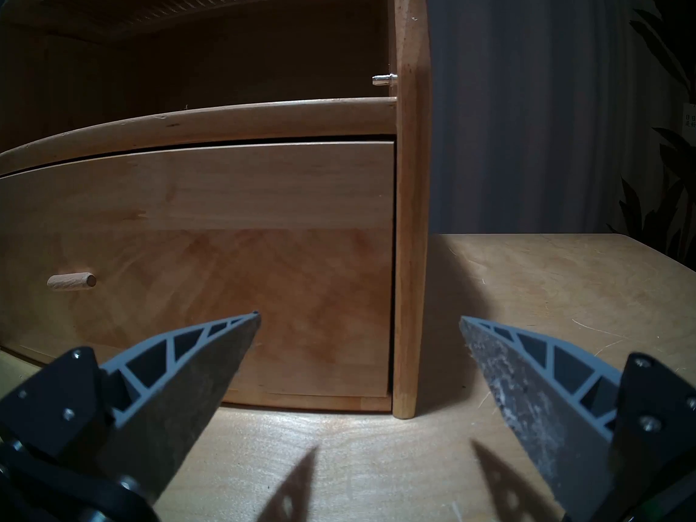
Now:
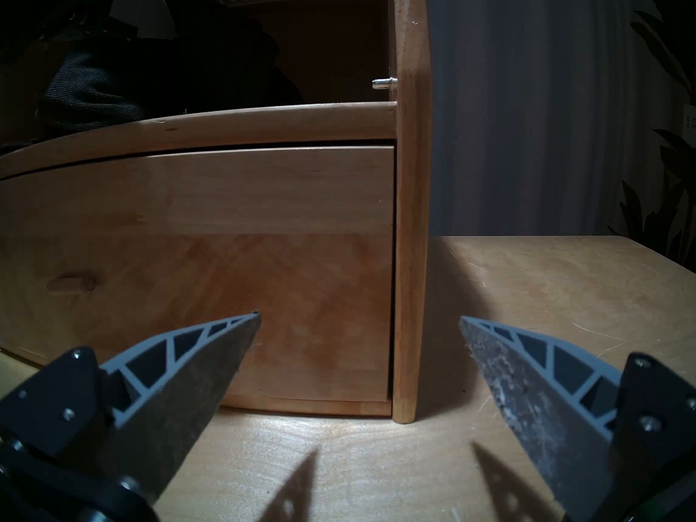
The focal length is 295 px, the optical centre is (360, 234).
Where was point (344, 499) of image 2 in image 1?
[344, 494]
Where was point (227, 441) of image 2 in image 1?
[228, 437]
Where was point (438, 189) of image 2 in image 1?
[438, 188]
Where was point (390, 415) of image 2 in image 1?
[390, 410]
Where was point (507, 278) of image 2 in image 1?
[507, 275]
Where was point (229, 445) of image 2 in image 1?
[230, 441]
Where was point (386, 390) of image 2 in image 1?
[386, 386]
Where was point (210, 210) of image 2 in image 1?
[211, 205]
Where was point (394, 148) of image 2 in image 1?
[394, 143]
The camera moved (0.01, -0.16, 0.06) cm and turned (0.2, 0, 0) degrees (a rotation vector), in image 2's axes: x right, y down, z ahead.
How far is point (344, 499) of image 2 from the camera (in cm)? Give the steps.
Same point in image 1: (344, 494)
Lens distortion: too large to triangulate
Depth ≈ 12.3 cm
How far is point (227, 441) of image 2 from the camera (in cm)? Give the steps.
Same point in image 1: (228, 437)
Lens distortion: too large to triangulate
Depth ≈ 15.0 cm
